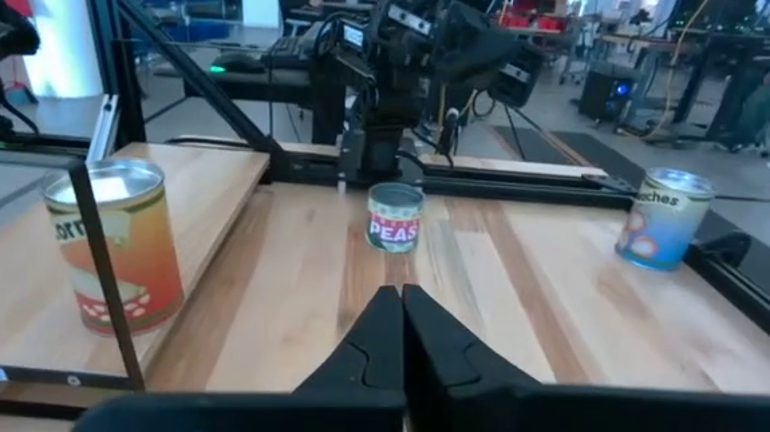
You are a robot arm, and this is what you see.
**Estimate the physical length of the can seen at <674, 197> from the picture. Use inches. Number only.**
4.4

